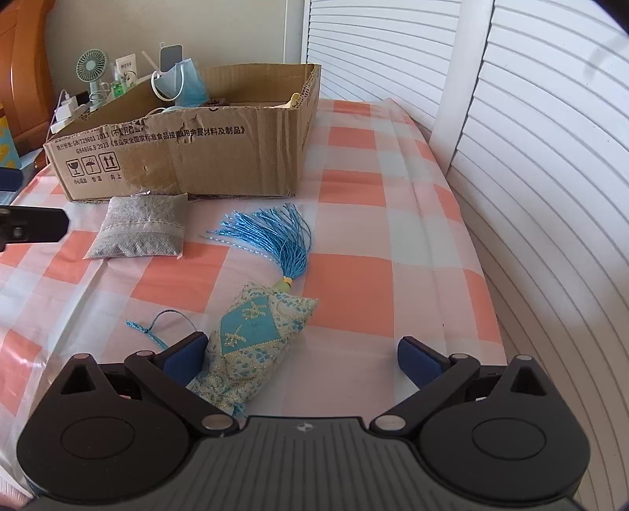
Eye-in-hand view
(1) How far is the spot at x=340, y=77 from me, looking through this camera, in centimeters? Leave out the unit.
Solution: 62.6
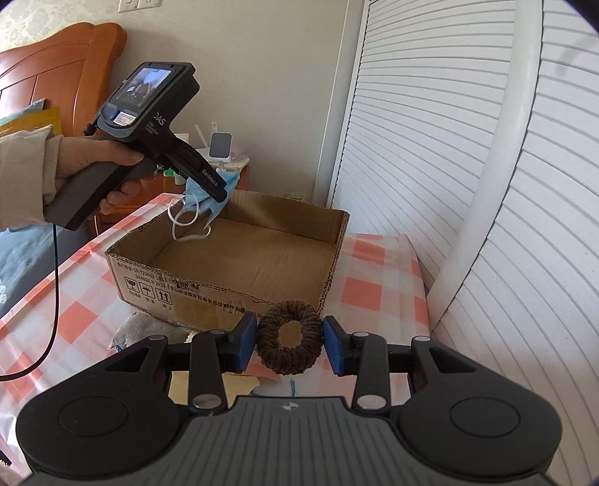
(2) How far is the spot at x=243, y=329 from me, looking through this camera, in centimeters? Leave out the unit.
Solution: 11.9
